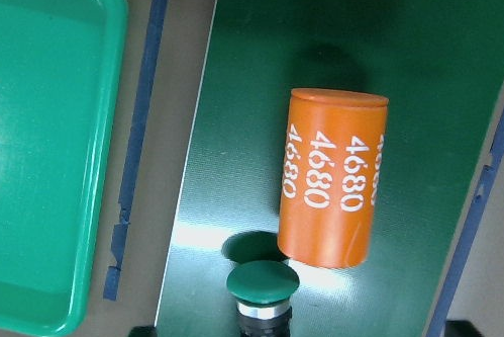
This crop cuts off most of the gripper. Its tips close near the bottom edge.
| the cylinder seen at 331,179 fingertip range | 2.8 in. |
